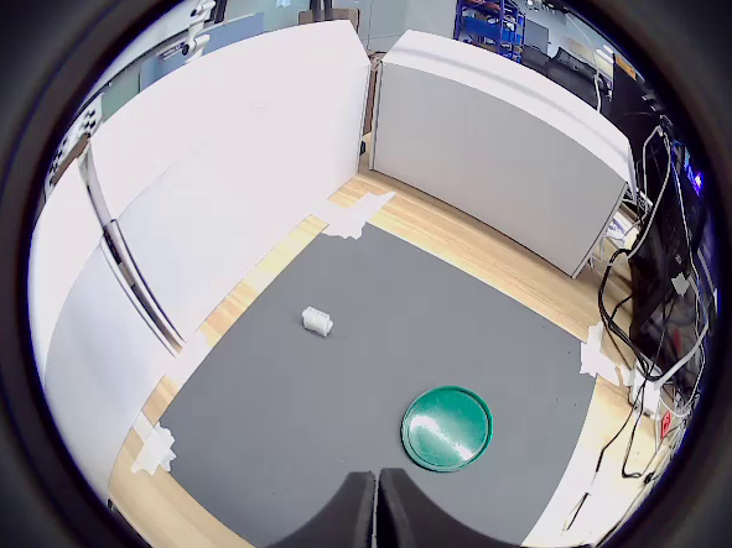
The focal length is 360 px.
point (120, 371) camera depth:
8.5 in
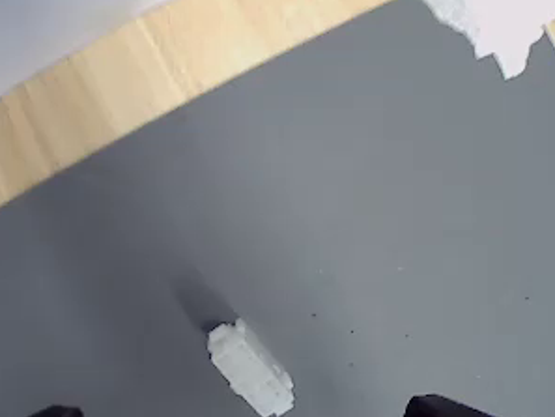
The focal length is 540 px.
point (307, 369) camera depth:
6.0 in
